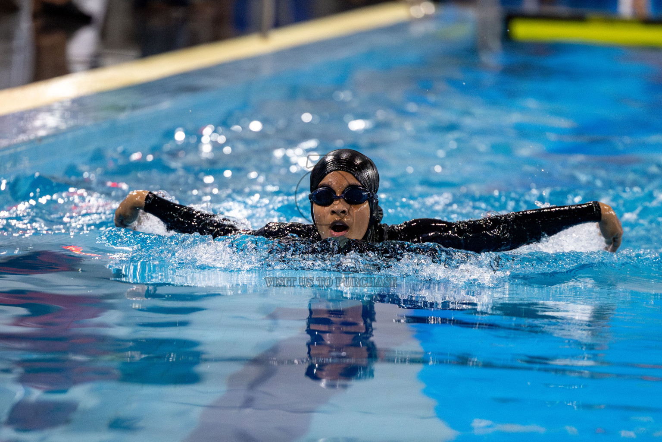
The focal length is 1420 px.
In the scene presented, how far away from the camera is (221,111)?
48.1 ft

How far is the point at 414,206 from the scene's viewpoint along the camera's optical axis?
10.2 metres

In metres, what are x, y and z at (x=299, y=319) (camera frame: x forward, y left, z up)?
(5.51, 0.12, -0.38)

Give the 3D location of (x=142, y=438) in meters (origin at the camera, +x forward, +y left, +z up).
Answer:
(4.04, 0.53, -0.62)

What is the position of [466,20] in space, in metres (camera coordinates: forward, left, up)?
(30.36, -2.88, 4.26)

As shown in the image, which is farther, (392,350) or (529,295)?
(529,295)

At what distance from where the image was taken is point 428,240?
7.04m

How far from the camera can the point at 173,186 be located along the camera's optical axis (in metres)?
10.6

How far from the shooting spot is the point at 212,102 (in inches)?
569

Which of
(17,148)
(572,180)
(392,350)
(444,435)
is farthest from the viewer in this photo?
(572,180)

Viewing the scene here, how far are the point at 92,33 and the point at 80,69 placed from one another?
217 inches

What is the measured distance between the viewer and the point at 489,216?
7410 millimetres

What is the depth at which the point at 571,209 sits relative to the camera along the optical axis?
720 centimetres

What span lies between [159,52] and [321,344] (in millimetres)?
13308

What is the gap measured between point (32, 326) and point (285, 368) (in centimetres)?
109

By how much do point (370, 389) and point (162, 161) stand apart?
743 centimetres

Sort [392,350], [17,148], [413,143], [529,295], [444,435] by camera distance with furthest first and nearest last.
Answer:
1. [413,143]
2. [17,148]
3. [529,295]
4. [392,350]
5. [444,435]

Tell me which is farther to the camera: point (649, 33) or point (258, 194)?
point (649, 33)

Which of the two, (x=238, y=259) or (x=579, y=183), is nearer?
(x=238, y=259)

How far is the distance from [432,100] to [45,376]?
42.5ft

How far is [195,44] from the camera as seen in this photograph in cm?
1956

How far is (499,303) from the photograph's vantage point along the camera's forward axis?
19.7 feet

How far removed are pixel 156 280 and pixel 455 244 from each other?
5.26ft
